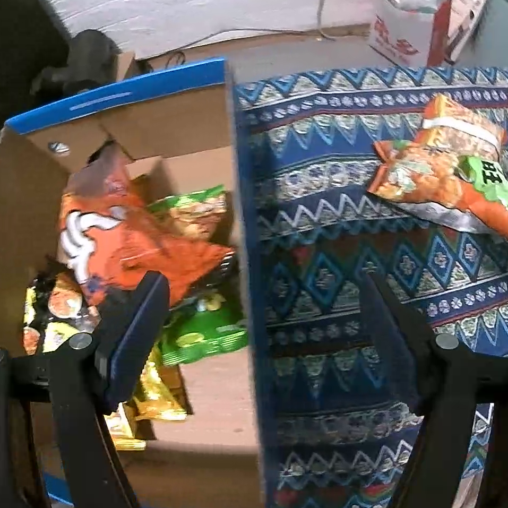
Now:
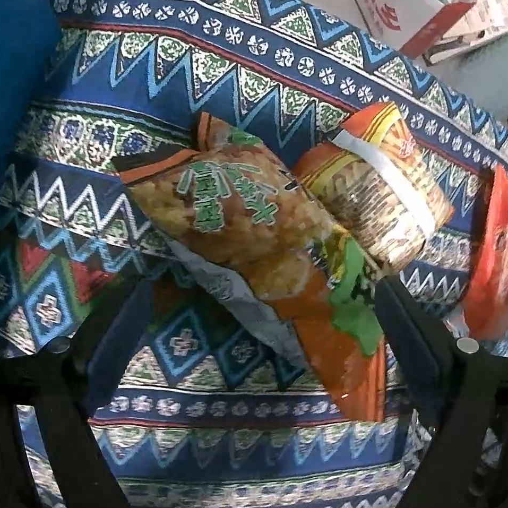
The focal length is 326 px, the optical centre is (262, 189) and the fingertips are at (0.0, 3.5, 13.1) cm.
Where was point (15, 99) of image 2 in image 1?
[246, 180]
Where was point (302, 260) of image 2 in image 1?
[453, 179]
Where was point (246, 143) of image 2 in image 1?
[402, 146]
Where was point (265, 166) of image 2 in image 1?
[416, 152]
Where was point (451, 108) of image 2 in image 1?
[471, 78]
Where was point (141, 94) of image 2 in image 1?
[324, 146]
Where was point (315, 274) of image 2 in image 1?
[461, 182]
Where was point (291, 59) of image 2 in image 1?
[380, 100]
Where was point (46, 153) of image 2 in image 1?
[283, 198]
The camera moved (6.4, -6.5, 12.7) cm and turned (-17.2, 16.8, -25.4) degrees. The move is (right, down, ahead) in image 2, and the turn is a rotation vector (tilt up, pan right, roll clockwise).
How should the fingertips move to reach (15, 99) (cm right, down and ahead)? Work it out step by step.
In image 1: (246, 180)
Lens distortion: too large to triangulate
Estimated depth ≈ 12.5 cm
Right of the camera ≈ -12.4 cm
Down from the camera ≈ -4.5 cm
Offset = (right, down, depth) - fingertips = (-12.4, -4.5, 12.5) - (0.0, 3.5, 13.1) = (-12.4, -8.0, -0.6) cm
Between the fingers? no
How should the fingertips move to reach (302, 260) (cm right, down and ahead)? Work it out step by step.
In image 1: (453, 179)
Lens distortion: too large to triangulate
Estimated depth ≈ 13.0 cm
Right of the camera = (x - centre x) · depth / focal length = (302 - 262) · 13.0 / 326 = 1.6 cm
Down from the camera = (y - centre y) · depth / focal length = (260 - 189) · 13.0 / 326 = 2.8 cm
Offset = (right, down, depth) - fingertips = (1.6, 2.8, 13.0) - (0.0, 3.5, 13.1) = (1.6, -0.7, -0.1) cm
Between the fingers? yes
